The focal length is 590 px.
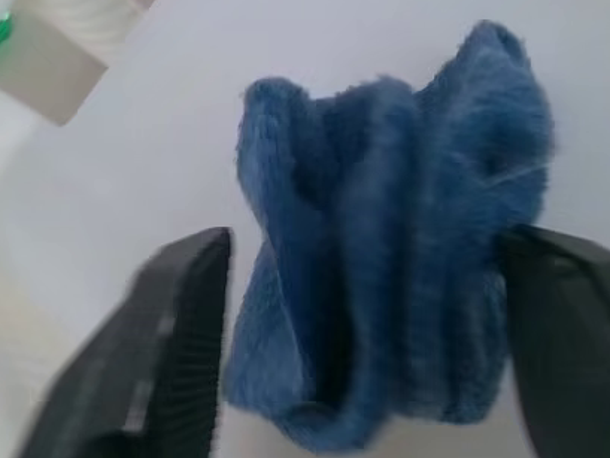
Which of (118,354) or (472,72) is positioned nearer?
(118,354)

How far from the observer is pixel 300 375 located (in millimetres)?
92

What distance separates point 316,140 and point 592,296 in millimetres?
48

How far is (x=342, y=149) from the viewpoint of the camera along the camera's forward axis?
3.87 inches

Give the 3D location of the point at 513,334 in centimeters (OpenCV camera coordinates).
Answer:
(3.1, 1.5, 8.7)

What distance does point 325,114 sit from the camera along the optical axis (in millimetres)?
101

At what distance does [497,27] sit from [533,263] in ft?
0.183

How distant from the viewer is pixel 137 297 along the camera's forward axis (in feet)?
0.247

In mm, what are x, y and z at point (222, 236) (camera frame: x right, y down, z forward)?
(-14, 1, 98)

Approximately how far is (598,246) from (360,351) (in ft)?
0.122

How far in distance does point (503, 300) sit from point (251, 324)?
4.2cm

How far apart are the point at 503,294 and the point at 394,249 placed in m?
0.019

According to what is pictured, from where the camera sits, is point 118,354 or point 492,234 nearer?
point 118,354

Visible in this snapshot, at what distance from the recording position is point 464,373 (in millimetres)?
91

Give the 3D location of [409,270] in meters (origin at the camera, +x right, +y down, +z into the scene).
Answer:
(0.016, 0.006, 0.090)

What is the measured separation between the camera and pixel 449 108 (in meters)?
0.097

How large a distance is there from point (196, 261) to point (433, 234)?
0.117 feet

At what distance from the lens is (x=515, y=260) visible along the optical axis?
3.45 inches

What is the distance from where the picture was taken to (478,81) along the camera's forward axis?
99 millimetres

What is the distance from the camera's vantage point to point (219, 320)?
92 millimetres

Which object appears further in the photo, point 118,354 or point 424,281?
point 424,281
